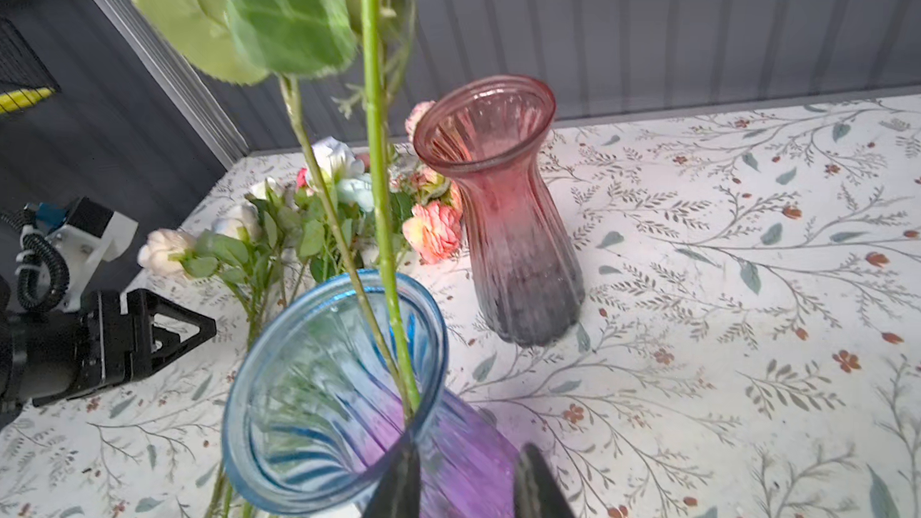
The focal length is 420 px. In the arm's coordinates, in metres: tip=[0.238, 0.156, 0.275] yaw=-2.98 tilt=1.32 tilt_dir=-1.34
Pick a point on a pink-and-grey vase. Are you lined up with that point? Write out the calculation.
Pink-and-grey vase: pixel (513, 225)
Going straight down, the gripper lands: below the picture
Offset right in the picture ≈ 0.006 m
Offset up in the picture ≈ 0.195 m
Picture right, in the arm's axes = (cos(yaw), sin(yaw)) = (cos(-2.98), sin(-2.98)) = (-0.987, -0.161)
Picture up, in the arm's axes = (-sin(yaw), cos(yaw)) = (0.161, -0.987)
Move = offset right × picture right + offset up × picture up = 0.006 × (-0.987, -0.161) + 0.195 × (0.161, -0.987) = (0.025, -0.193) m
Goal = tip + move = (0.238, 0.156) + (0.025, -0.193) = (0.263, -0.037) m
Distance to move = √(0.025² + (-0.193)²) = 0.195 m
Lined up (within 0.02 m)? 0.195 ≥ 0.02, so no
